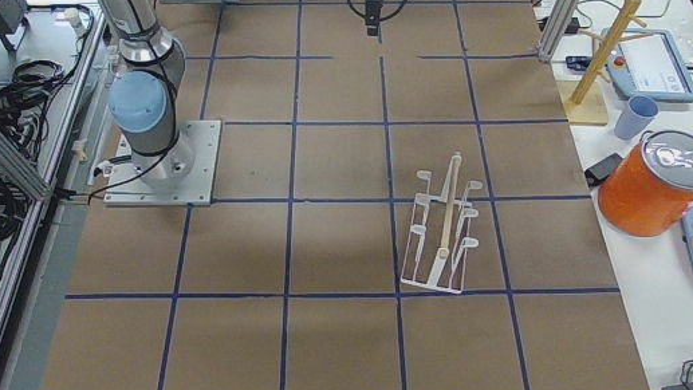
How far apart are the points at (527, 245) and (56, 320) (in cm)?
103.6
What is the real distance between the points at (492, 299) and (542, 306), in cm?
10.4
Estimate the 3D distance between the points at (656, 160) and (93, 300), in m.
1.258
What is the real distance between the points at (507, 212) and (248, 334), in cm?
65.3
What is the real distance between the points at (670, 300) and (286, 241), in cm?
89.3
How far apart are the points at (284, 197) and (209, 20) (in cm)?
68.8
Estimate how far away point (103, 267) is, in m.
1.094
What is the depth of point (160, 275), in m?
1.087
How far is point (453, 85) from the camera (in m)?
1.359
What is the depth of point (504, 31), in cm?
146.4
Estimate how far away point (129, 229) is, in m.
1.145
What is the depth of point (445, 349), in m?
1.001
